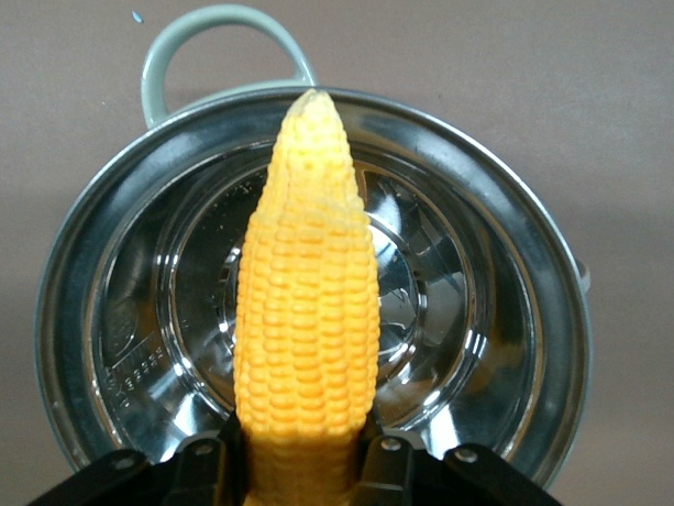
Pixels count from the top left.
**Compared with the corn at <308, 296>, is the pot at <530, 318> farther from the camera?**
Yes.

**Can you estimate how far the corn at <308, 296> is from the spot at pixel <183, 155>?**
About 3.3in.

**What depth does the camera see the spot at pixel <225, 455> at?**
It's 4.5in away.

